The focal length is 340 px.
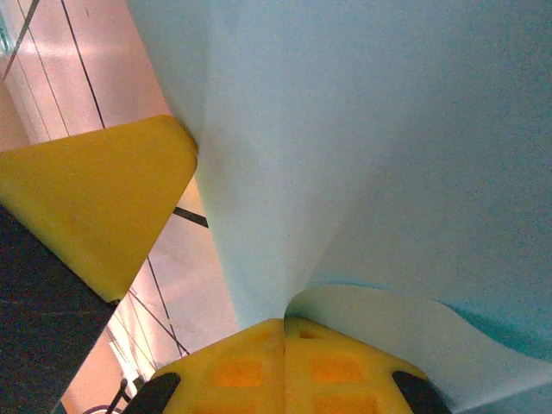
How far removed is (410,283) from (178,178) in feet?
0.179

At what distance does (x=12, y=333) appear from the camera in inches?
2.42

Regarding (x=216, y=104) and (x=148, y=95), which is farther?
(x=148, y=95)

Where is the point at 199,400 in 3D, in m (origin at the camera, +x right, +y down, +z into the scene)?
(-0.013, 0.032, 0.057)

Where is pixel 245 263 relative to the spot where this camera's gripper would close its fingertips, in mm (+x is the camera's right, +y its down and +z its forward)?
(-11, -19, 9)

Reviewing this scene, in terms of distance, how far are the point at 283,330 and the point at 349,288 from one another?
2.1cm

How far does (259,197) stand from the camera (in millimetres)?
84

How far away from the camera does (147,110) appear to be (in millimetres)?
117

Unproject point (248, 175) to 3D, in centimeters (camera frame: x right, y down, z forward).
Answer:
(-0.7, -0.9, 8.4)

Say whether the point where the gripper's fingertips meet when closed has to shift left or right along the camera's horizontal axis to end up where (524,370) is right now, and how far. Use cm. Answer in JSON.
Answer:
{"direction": "right", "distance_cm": 3.4}

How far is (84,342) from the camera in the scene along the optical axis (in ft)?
0.218

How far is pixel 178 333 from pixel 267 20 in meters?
0.187

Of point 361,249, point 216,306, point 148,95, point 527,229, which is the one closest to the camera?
point 527,229

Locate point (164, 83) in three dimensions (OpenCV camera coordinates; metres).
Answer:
(-0.033, -0.038, 0.101)

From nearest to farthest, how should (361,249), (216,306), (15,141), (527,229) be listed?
(527,229), (361,249), (216,306), (15,141)

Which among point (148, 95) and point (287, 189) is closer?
point (287, 189)

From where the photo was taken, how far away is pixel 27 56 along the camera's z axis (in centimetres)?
25.8

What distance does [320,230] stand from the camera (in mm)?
71

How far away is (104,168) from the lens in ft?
0.218

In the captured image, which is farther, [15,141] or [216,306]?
[15,141]

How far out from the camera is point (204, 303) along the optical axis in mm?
145

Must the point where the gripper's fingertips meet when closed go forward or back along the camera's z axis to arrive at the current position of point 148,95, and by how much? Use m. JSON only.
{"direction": "forward", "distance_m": 0.020}

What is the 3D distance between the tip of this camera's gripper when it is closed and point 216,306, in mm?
50

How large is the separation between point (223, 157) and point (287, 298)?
0.041 m

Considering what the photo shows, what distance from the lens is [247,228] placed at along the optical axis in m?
0.094

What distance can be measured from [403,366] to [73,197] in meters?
0.069

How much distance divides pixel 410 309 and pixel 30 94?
378 millimetres
